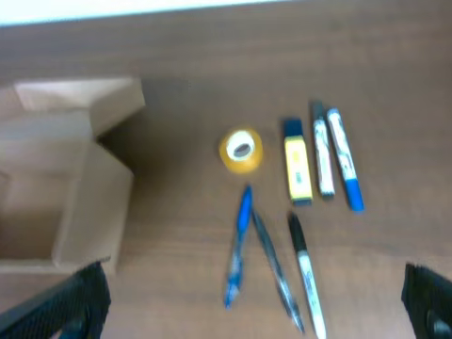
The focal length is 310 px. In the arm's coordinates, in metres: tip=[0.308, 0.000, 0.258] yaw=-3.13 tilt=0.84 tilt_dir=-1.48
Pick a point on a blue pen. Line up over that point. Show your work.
Blue pen: pixel (234, 285)
Going straight down, the gripper lands at: (282, 294)
Gap right in the image ≈ -0.054 m
Gap up in the image ≈ 0.009 m
Image right, in the arm's axes = (cos(yaw), sin(yaw)) = (cos(-3.13), sin(-3.13)) = (-1.000, -0.012)
Image up, in the arm's axes = (-sin(yaw), cos(yaw)) = (0.012, -1.000)
Move = gap right * image right + gap up * image up = -0.054 * (-1.000, -0.012) + 0.009 * (0.012, -1.000) = (0.054, -0.008) m
Goal = tip + move = (0.308, 0.000) + (0.054, -0.008) = (0.362, -0.008) m
Length of the move = sqrt(0.054^2 + (-0.008)^2) = 0.055 m
Lined up already (within 0.02 m)? 0.055 >= 0.02, so no
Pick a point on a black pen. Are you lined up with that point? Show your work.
Black pen: pixel (296, 231)
Going straight down, the gripper lands at: (282, 294)
Gap right in the image ≈ 0.018 m
Gap up in the image ≈ 0.069 m
Image right, in the arm's axes = (cos(yaw), sin(yaw)) = (cos(-3.13), sin(-3.13)) = (-1.000, -0.012)
Image up, in the arm's axes = (-sin(yaw), cos(yaw)) = (0.012, -1.000)
Move = gap right * image right + gap up * image up = 0.018 * (-1.000, -0.012) + 0.069 * (0.012, -1.000) = (-0.017, -0.069) m
Goal = tip + move = (0.308, 0.000) + (-0.017, -0.069) = (0.291, -0.069) m
Length of the move = sqrt((-0.017)^2 + (-0.069)^2) = 0.071 m
Lined up (within 0.02 m)? 0.071 >= 0.02, so no
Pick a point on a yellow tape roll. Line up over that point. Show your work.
Yellow tape roll: pixel (241, 152)
Going straight down, the gripper lands at: (282, 294)
Gap right in the image ≈ -0.048 m
Gap up in the image ≈ 0.171 m
Image right, in the arm's axes = (cos(yaw), sin(yaw)) = (cos(-3.13), sin(-3.13)) = (-1.000, -0.012)
Image up, in the arm's axes = (-sin(yaw), cos(yaw)) = (0.012, -1.000)
Move = gap right * image right + gap up * image up = -0.048 * (-1.000, -0.012) + 0.171 * (0.012, -1.000) = (0.050, -0.170) m
Goal = tip + move = (0.308, 0.000) + (0.050, -0.170) = (0.358, -0.170) m
Length of the move = sqrt(0.050^2 + (-0.170)^2) = 0.177 m
Lined up already (within 0.02 m)? 0.177 >= 0.02, so no
